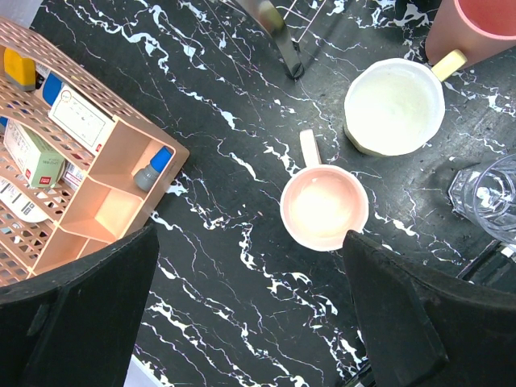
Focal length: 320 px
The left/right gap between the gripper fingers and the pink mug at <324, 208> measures 9.2 cm to the right.
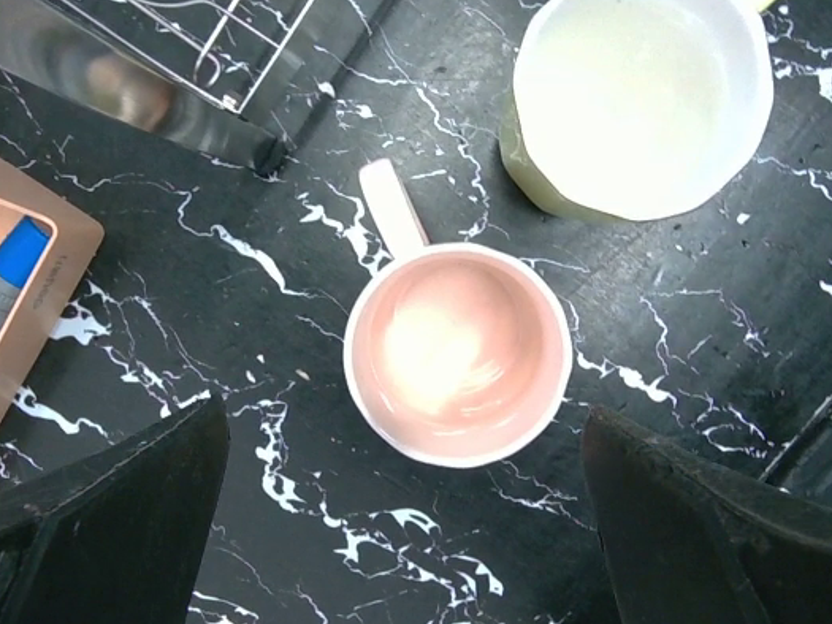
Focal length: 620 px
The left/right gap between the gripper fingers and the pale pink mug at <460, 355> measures 2.8 cm to the right.
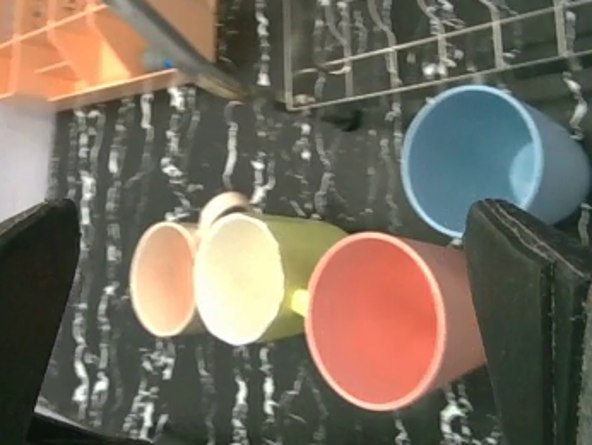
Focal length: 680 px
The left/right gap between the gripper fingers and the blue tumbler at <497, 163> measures 12.3 cm to the right.
